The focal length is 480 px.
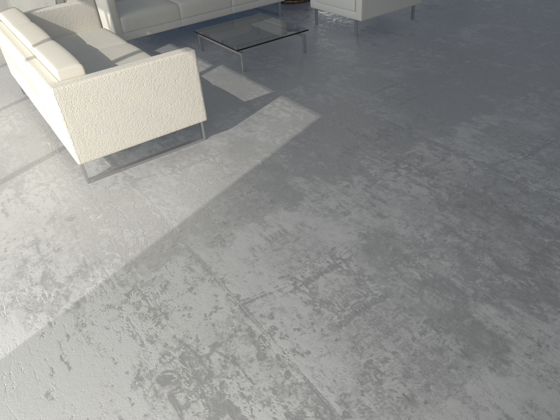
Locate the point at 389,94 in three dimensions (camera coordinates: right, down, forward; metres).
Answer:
(0.78, -0.83, 3.47)

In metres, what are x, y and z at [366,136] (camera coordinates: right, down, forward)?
(0.53, -0.45, 2.99)

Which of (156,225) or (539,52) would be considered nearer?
(156,225)

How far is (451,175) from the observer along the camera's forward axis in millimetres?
2587

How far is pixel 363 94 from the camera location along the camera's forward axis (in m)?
3.50

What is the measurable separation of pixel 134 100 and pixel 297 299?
4.85 feet

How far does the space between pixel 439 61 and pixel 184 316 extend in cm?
304

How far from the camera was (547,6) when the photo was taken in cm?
487

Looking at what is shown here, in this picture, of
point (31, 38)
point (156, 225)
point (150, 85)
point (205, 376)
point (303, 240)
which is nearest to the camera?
point (205, 376)

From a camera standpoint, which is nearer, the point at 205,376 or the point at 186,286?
the point at 205,376

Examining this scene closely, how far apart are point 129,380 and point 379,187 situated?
5.02 ft

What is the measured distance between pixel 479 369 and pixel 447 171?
1.26 m

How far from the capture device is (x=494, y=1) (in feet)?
16.9

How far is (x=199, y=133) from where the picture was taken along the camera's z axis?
3186mm

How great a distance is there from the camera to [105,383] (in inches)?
67.2

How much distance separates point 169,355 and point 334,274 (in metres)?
0.74

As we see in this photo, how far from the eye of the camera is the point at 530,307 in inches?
72.5

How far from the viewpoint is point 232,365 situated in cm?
173

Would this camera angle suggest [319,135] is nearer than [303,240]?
No

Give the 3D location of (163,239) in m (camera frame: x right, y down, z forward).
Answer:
(-0.56, 0.14, 2.33)

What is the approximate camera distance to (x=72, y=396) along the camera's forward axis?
1.67 meters

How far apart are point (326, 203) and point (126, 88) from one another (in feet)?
4.06

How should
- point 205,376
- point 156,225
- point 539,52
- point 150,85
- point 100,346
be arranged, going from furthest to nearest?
point 539,52
point 150,85
point 156,225
point 100,346
point 205,376
